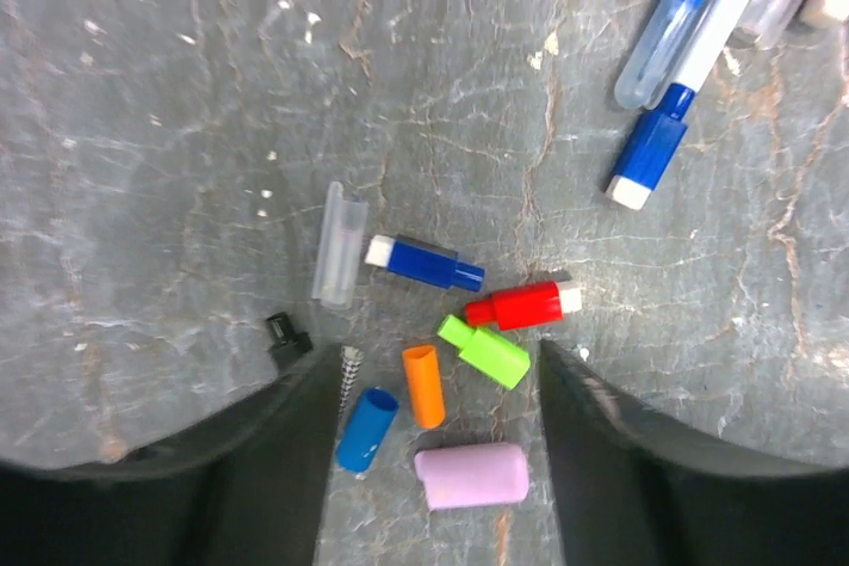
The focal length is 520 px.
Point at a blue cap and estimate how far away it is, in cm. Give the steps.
Position in the image: (376, 408)
Edges: (346, 468), (384, 392)
Size in the image = √((384 − 346)² + (468 − 392)²) = 85 px
Real size ≈ 3.3 cm
Depth = focal length × real size / size in the image = 520 × 3.3 / 85 = 20.2 cm
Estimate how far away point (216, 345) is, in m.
0.20
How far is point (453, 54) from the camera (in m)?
0.17
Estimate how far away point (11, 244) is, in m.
0.19
